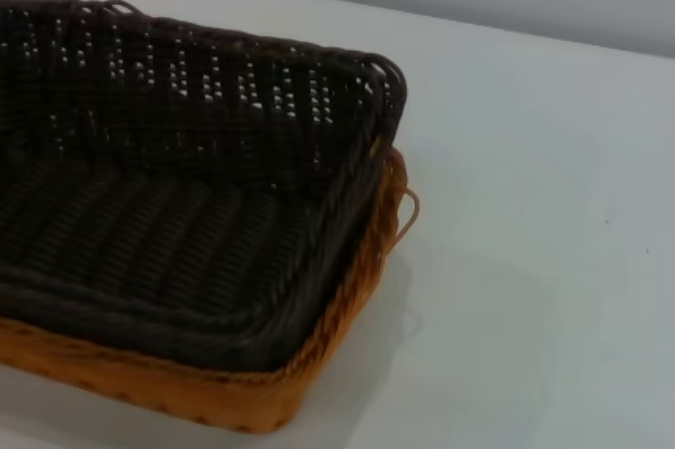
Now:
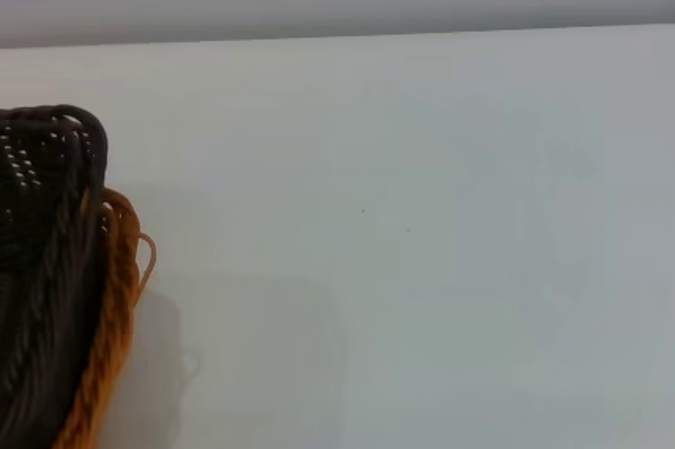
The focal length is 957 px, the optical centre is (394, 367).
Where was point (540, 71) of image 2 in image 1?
out of view
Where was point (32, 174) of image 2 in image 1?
[327, 111]
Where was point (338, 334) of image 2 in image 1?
[559, 334]
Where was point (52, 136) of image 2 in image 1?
[357, 80]
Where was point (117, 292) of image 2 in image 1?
[374, 239]
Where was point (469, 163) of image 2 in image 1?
out of view
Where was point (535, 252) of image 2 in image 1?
out of view
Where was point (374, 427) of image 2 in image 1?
[574, 433]
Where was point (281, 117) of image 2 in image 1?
[553, 113]
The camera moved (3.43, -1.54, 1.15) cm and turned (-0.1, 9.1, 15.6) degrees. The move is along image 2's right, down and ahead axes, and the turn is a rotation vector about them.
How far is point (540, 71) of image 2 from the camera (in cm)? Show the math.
Match in image 1: out of view, so can't triangulate
Depth by eye ~ 75.4 cm
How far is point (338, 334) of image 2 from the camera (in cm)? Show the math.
Match in image 1: (559, 334)
Lens distortion: small
With the camera's turn undone = (559, 334) rotated by (0.1, -9.1, -15.6) degrees = (392, 311)
Disparity in x = 392 - 338 = 54 px
Pixels from centre = 392 - 394 = -2 px
Depth = (focal length * move right - pixels from centre * move ahead) / disparity = (957 * 3.43 - (-2) * 1.15) / 54 = (3282.51 - (-2.3)) / 54 = 3284.81 / 54 = 60.8 cm
